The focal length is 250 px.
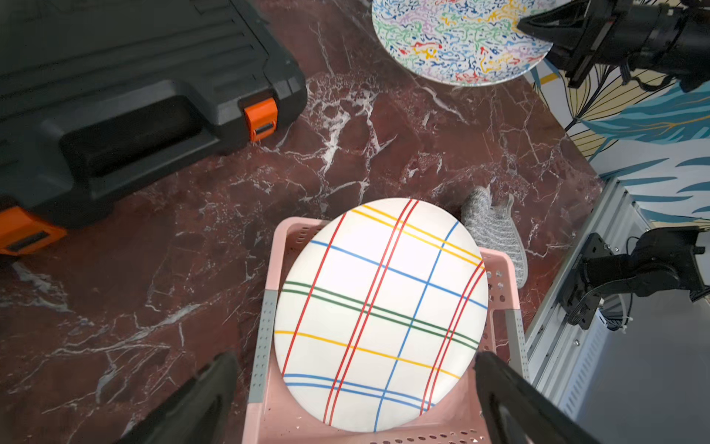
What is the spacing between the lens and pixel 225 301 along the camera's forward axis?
0.276 metres

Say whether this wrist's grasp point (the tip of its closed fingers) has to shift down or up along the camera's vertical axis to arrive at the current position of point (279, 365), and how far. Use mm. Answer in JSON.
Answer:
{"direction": "down", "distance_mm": 84}

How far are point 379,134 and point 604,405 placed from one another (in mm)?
563

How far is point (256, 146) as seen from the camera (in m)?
0.334

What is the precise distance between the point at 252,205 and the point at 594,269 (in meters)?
0.594

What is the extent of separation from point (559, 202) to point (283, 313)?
0.588 meters

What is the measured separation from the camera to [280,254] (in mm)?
227

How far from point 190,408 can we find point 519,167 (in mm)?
604

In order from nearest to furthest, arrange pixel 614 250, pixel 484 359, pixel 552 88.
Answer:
pixel 484 359
pixel 614 250
pixel 552 88

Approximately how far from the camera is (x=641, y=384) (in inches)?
17.84

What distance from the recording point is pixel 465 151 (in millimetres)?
468

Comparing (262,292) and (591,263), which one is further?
(591,263)

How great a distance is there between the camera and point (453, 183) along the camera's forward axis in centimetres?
43.7

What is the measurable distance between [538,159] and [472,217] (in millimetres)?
318

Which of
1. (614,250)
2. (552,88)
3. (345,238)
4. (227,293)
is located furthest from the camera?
(552,88)

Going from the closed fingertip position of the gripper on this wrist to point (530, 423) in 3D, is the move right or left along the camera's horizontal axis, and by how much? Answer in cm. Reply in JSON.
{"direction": "right", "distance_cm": 4.6}

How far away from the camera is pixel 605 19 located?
274 millimetres

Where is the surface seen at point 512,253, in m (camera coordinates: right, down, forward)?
(0.247, 0.047, 0.387)

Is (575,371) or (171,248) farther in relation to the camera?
(575,371)

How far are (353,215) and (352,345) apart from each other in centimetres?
13.7

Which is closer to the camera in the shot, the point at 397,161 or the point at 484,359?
the point at 484,359

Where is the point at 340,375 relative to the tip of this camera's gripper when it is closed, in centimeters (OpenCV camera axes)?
(-1.6, 11.0, 18.0)

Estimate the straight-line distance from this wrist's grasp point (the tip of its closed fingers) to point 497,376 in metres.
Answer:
0.048

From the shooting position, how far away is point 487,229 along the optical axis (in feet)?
1.262

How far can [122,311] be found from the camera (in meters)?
0.244

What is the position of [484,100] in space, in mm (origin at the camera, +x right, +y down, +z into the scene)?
(278, -240, 530)

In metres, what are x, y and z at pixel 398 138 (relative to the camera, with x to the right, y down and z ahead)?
(0.075, -0.131, 0.422)
